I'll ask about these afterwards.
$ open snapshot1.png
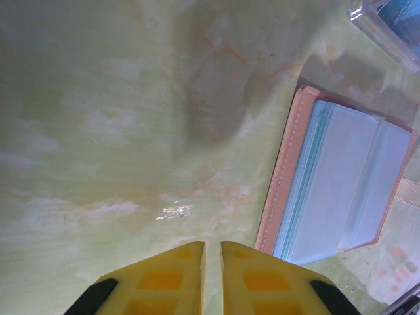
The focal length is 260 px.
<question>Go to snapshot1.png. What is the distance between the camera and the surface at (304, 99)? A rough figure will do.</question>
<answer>12 cm</answer>
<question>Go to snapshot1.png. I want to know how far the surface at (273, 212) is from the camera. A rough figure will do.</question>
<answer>13 cm</answer>
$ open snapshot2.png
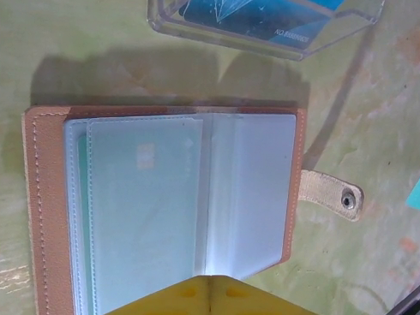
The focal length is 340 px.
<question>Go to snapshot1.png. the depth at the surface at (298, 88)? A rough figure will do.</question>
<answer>13 cm</answer>
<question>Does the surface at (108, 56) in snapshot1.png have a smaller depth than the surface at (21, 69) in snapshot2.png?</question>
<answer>Yes</answer>
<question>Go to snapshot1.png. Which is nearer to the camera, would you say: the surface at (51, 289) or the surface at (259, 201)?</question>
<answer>The surface at (51, 289)</answer>
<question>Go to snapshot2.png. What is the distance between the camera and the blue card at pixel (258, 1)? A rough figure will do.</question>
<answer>15 cm</answer>
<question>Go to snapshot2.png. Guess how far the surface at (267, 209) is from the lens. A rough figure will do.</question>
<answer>20 cm</answer>
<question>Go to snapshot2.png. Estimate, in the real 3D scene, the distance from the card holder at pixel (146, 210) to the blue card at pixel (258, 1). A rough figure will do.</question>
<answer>10 cm</answer>
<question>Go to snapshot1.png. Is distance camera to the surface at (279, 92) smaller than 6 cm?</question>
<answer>No</answer>
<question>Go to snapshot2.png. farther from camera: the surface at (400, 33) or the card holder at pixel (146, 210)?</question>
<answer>The surface at (400, 33)</answer>
